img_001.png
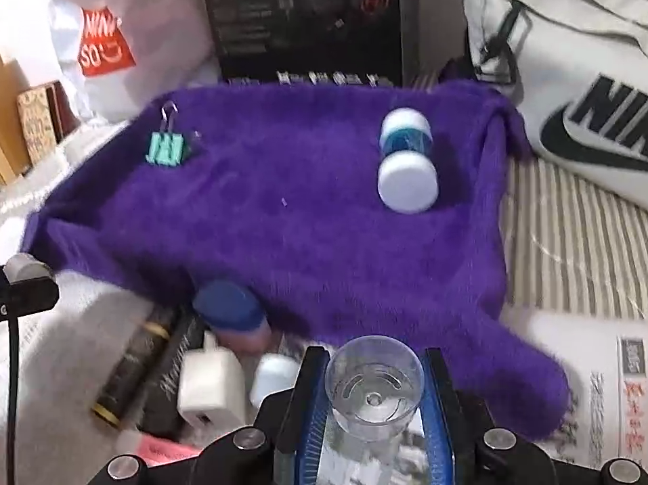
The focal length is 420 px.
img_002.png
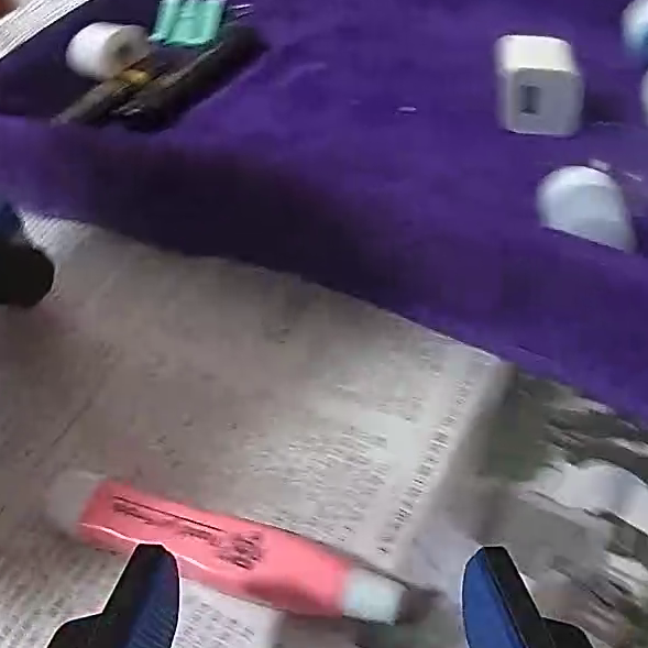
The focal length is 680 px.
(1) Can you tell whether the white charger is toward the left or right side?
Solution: right
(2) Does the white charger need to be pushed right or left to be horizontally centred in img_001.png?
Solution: right
